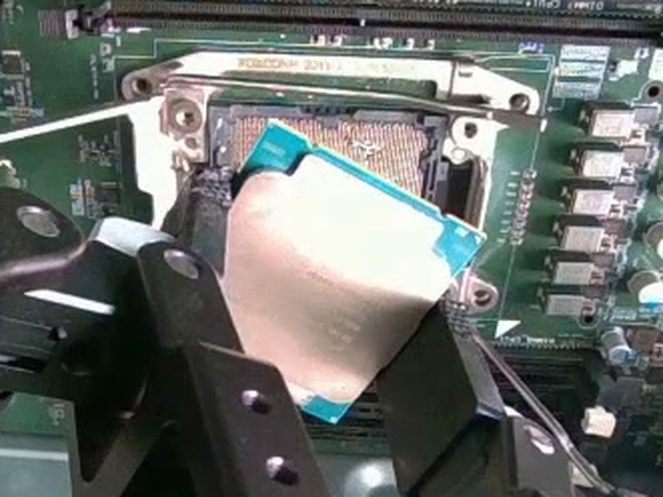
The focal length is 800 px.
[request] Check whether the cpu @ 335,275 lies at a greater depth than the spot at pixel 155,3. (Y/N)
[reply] N
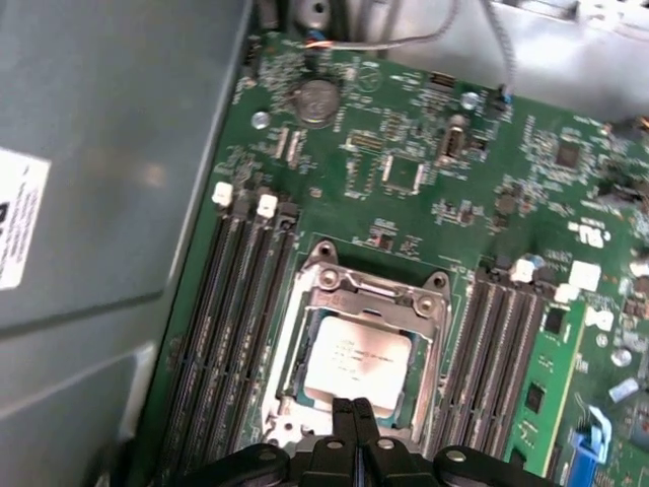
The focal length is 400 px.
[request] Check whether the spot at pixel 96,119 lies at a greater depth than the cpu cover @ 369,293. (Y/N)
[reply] N
